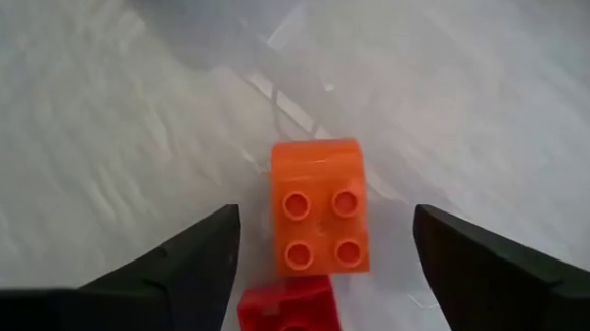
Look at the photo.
Tell me the distance from the viewpoint to the point at column 232, row 190.
The z-distance from the camera to the point at column 232, row 190 is 132 mm.
How much distance separates the camera from the point at column 225, row 198?
The point at column 225, row 198 sits 132 mm from the camera.
how far between the point at column 402, row 95 and the point at column 137, row 197
Going straight from the point at column 402, row 95 to the point at column 137, row 197 covers 114 mm.
What's the spatial distance between the point at column 232, row 190 and the point at column 265, row 148?
The point at column 265, row 148 lies at a distance from the point at column 232, row 190 of about 21 mm.
